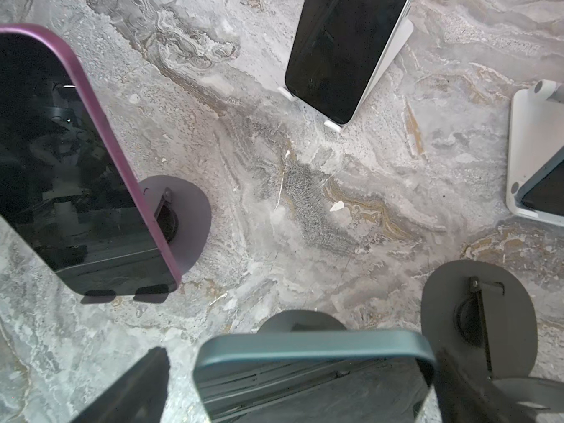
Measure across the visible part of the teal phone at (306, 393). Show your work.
Actual size ≈ 7.1 cm
Opposite edges: (198, 393), (427, 393)
Size in pixels = 427 - 198 = 229 px
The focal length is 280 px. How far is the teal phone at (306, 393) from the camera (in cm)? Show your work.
Distance from the camera = focal length · actual size / size in pixels = 280 · 7.1 / 229 = 8.7 cm
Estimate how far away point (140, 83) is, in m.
0.276
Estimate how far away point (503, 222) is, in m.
0.227
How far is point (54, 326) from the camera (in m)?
0.220
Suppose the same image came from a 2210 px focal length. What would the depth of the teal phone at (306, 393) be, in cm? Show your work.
Distance from the camera = focal length · actual size / size in pixels = 2210 · 7.1 / 229 = 68.5 cm
